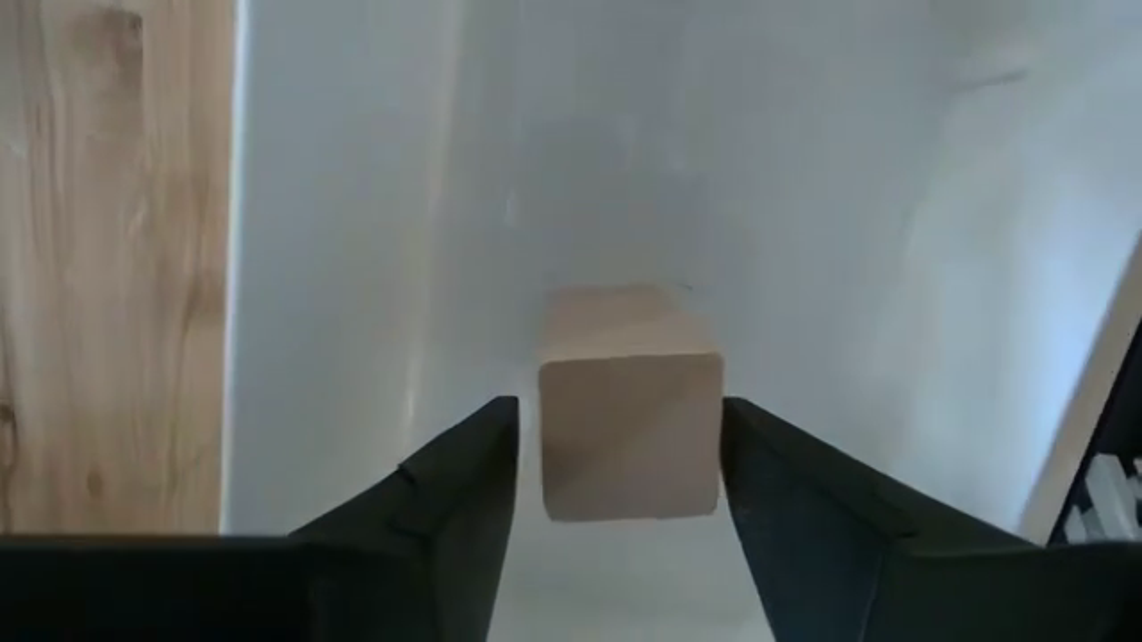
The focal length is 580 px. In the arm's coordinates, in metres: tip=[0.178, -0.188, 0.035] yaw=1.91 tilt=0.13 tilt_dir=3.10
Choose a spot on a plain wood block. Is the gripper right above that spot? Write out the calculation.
Plain wood block: pixel (632, 368)
Going straight down, the gripper lands at: (628, 426)
Error right in the image: about -0.001 m
Error up in the image: about 0.015 m
Image right, in the arm's axes = (cos(yaw), sin(yaw)) = (cos(1.91), sin(1.91)) = (-0.333, 0.943)
Image up, in the arm's axes = (-sin(yaw), cos(yaw)) = (-0.943, -0.333)
Move = error right * image right + error up * image up = -0.001 * (-0.333, 0.943) + 0.015 * (-0.943, -0.333) = (-0.014, -0.006) m
Goal = tip + move = (0.178, -0.188) + (-0.014, -0.006) = (0.164, -0.194) m
Distance to move = sqrt((-0.014)^2 + (-0.006)^2) = 0.015 m
Lined up (within 0.02 m)? 0.015 < 0.02, so yes
